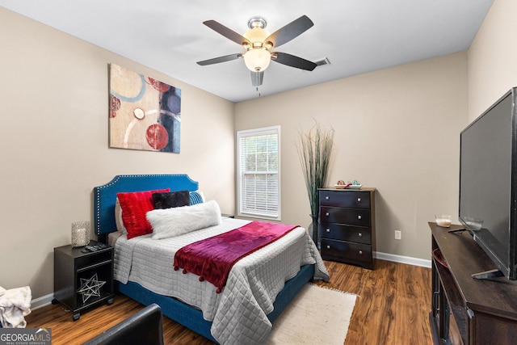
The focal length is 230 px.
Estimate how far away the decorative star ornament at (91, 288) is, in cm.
221.7
